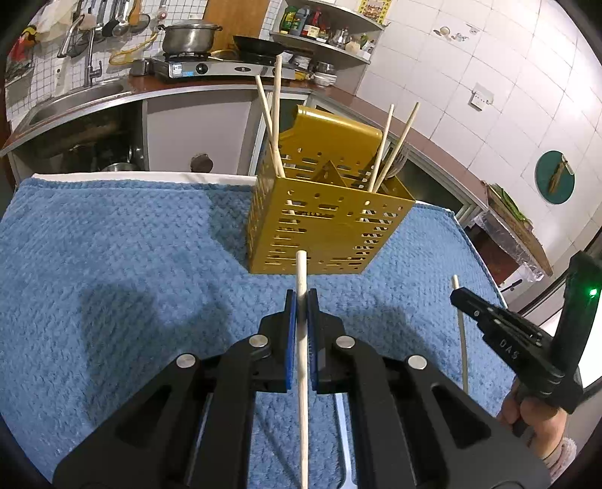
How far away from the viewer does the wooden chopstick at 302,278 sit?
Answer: 0.130 m
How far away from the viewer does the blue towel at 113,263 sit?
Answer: 0.197 m
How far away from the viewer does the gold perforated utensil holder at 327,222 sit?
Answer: 0.215 m
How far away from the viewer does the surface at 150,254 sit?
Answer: 0.223 m
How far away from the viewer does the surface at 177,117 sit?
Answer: 0.774 m
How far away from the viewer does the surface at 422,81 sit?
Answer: 1.129 m
